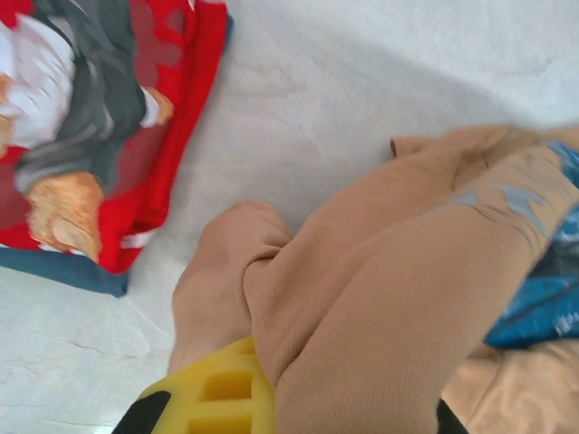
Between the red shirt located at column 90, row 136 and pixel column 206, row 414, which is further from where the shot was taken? The red shirt located at column 90, row 136.
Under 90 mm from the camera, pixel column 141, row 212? No.
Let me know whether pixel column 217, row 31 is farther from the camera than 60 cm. No.
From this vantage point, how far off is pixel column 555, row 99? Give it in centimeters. Approx. 32.5 cm.
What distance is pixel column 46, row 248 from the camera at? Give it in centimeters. Approx. 23.2 cm.
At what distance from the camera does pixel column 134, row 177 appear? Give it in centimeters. Approx. 21.4 cm.
